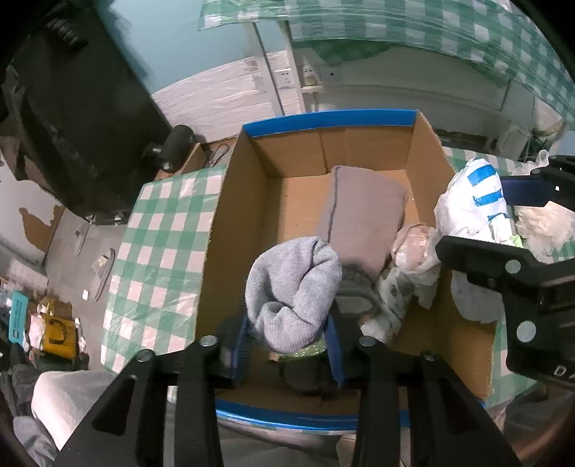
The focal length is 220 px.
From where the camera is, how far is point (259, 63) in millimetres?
345

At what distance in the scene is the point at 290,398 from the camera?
0.549 feet

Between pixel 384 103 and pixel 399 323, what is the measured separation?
0.875 meters

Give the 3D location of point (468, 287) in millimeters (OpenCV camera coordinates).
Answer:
(105, 27, 93)

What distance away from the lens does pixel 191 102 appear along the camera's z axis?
78.3 cm

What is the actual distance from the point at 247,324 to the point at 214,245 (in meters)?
0.111

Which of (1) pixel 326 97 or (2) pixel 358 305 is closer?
(2) pixel 358 305

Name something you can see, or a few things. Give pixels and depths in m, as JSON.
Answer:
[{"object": "taupe cushion", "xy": [363, 219], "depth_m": 0.223}, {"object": "rolled grey towel", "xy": [293, 291], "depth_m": 0.110}, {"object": "open cardboard box", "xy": [234, 201], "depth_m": 0.232}]

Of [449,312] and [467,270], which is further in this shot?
[449,312]

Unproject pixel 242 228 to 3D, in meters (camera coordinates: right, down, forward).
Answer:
(-0.050, -0.015, 0.249)

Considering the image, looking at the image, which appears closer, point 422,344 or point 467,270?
point 467,270

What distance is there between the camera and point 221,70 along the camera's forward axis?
2.125ft

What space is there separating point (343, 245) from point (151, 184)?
42.7 centimetres

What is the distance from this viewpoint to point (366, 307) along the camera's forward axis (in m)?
0.186

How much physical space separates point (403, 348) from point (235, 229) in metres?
0.231

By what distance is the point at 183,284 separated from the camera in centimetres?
31.1

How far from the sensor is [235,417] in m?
0.114

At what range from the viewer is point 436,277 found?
182 millimetres
